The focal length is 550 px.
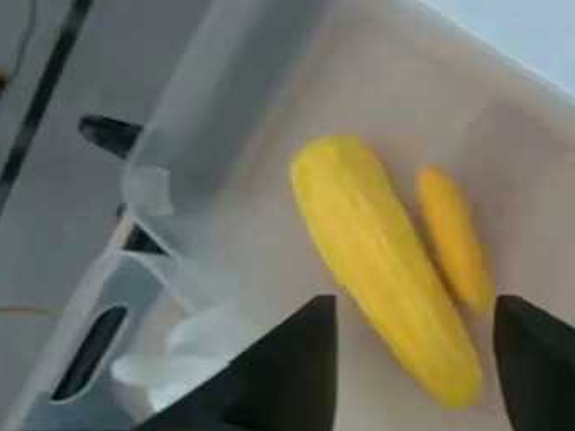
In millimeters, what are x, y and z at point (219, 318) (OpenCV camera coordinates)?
(-29, 45, 242)

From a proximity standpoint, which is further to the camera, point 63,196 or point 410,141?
point 63,196

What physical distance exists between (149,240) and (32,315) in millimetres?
1797

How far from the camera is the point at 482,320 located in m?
0.216

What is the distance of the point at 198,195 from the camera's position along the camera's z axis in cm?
26.5

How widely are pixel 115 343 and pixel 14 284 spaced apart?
1.827 meters

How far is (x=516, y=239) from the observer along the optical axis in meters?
0.211

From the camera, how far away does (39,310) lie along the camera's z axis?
1832 millimetres

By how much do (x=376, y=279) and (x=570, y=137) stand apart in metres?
0.094

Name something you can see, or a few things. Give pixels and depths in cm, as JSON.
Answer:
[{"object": "white basket", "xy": [562, 139], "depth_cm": 20.2}]

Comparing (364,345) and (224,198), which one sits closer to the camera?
(364,345)

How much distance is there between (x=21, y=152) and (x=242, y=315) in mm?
1819

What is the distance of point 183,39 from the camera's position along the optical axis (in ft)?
4.871

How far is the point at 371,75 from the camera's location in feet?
0.811

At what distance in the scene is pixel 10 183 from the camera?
1.882 meters

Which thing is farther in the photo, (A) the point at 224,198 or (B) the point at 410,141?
(A) the point at 224,198

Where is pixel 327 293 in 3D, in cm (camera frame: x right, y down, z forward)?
(1.9, 3.7, 25.7)

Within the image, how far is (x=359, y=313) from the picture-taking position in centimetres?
24.7
